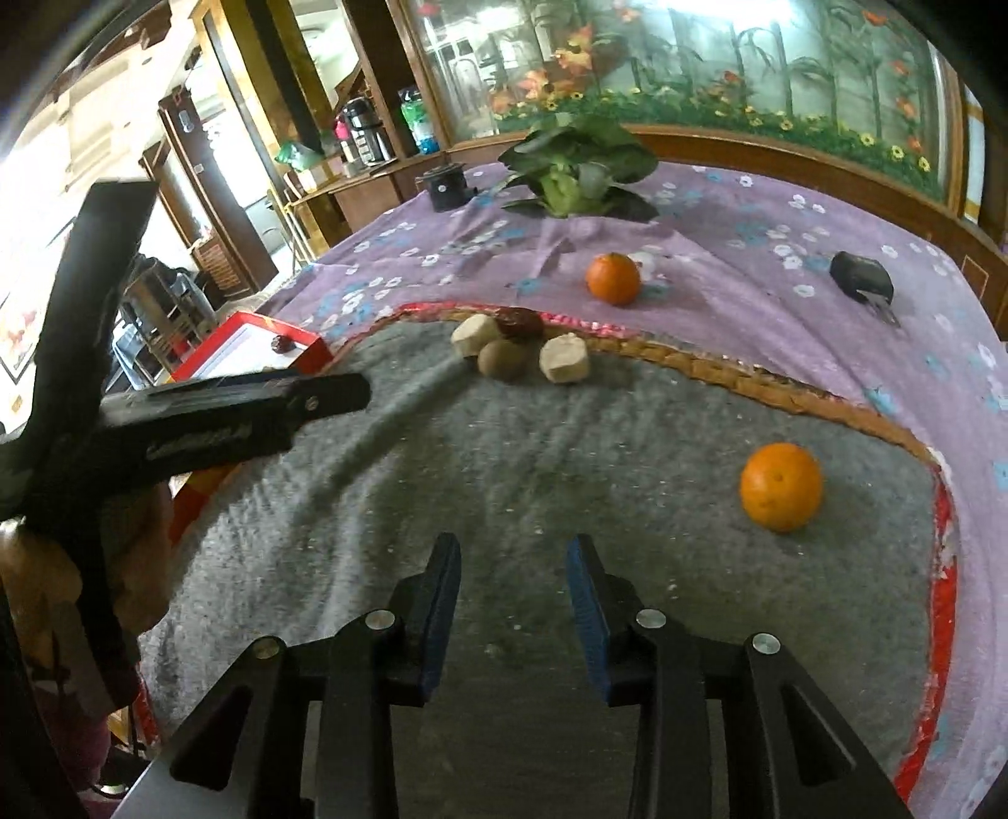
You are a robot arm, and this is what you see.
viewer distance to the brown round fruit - 7.8 inches
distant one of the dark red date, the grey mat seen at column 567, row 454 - the dark red date
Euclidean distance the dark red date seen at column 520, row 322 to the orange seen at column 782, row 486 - 6.2 inches
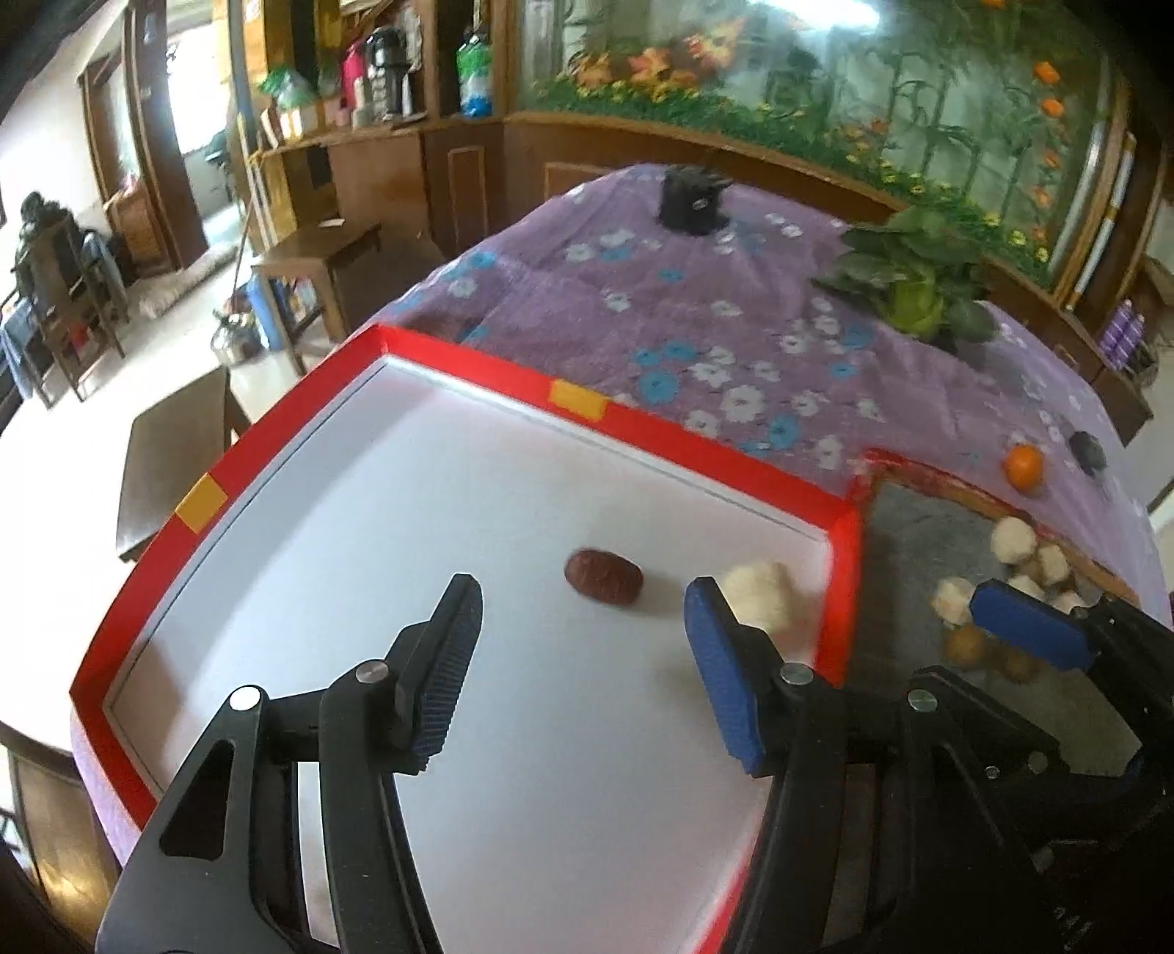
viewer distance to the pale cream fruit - 5.7 inches
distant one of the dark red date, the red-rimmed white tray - the red-rimmed white tray
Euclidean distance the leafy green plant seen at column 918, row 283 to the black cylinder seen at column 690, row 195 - 8.7 inches
